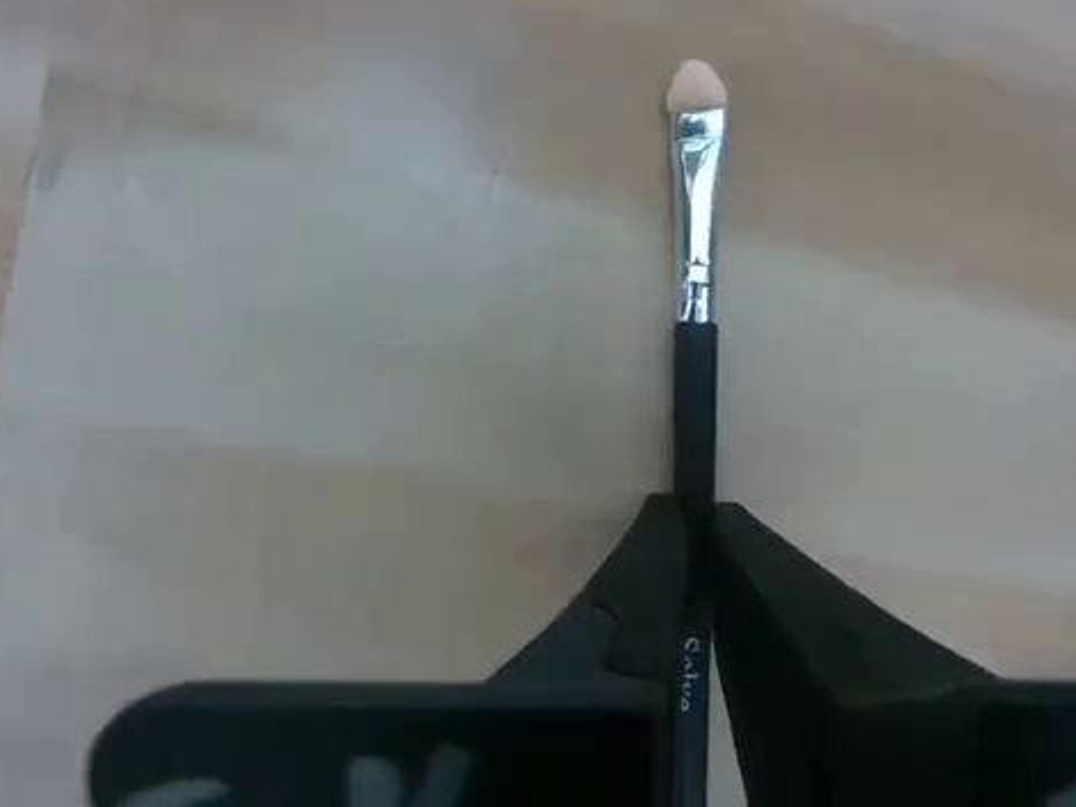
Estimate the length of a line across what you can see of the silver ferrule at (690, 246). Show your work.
Real span: about 3.0 cm
Edges: (685, 322), (699, 113)
Apparent span = sqrt((699 - 685)^2 + (322 - 113)^2) = 209 px
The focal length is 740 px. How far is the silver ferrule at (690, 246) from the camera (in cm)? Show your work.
Distance from the camera = focal length * real span / apparent span = 740 * 3.0 / 209 = 10.6 cm
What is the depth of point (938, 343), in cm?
11.7
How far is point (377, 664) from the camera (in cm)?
10.7
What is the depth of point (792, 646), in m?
0.065
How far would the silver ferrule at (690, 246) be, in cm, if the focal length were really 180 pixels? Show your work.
Distance from the camera = focal length * real span / apparent span = 180 * 3.0 / 209 = 2.6 cm
